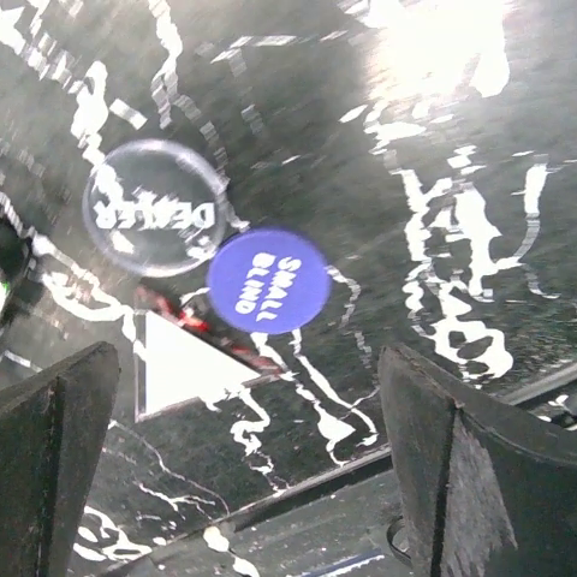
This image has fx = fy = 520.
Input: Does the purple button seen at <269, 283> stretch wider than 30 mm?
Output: yes
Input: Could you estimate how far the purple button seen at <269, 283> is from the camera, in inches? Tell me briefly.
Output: The purple button seen at <269, 283> appears at a camera distance of 8.0 in.
